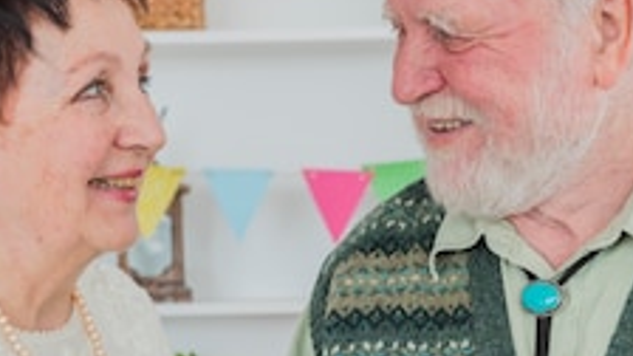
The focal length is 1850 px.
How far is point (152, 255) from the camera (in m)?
3.391
